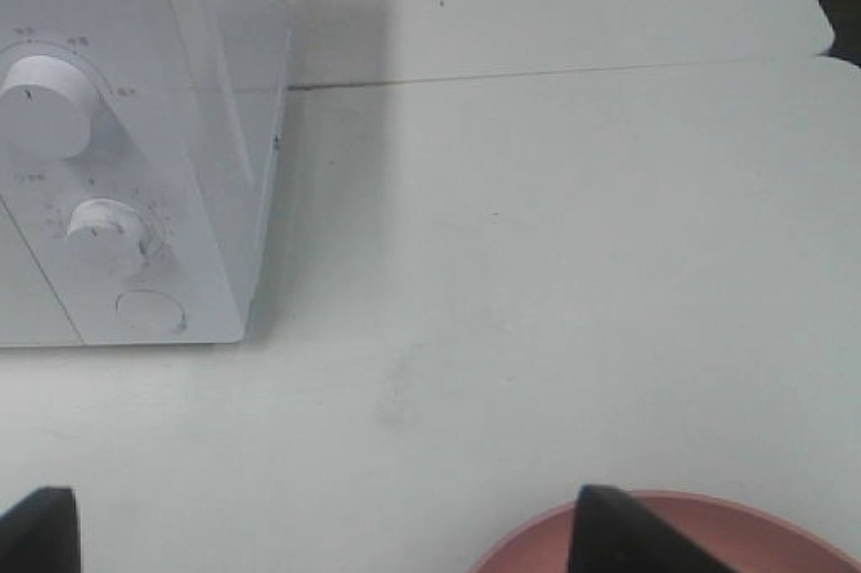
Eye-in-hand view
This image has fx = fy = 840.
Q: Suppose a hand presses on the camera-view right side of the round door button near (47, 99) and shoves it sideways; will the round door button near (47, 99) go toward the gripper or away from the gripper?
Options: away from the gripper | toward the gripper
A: away from the gripper
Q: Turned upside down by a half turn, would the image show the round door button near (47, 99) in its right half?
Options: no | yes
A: yes
